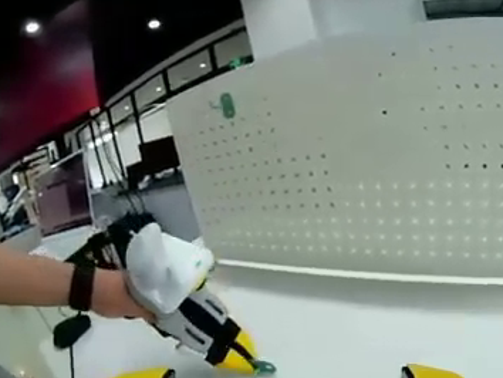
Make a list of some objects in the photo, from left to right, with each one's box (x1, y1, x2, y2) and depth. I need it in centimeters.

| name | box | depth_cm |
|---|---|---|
| black wristband | [68, 264, 95, 311] | 25.6 |
| green pegboard attachment | [210, 92, 236, 119] | 48.0 |

